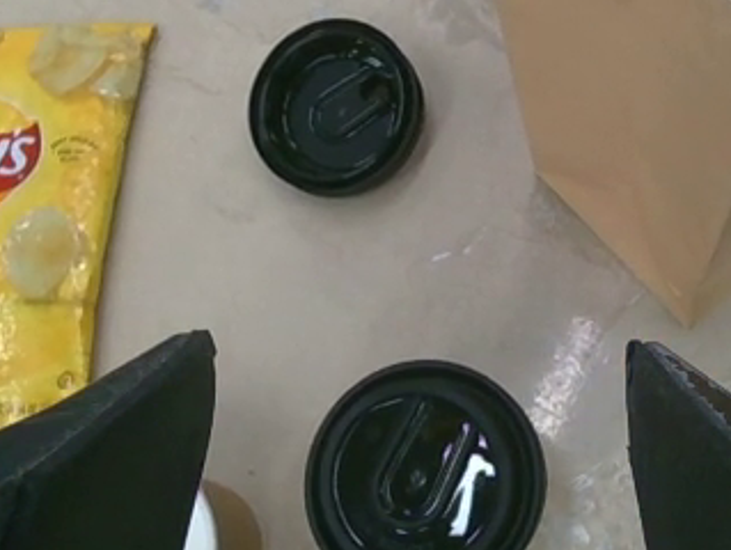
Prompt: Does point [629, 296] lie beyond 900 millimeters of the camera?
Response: nope

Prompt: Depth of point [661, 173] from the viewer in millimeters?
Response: 280 millimeters

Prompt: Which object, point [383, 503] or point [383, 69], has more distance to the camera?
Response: point [383, 69]

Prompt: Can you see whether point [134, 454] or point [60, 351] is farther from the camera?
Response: point [60, 351]

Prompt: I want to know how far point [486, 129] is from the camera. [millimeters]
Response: 465 millimeters

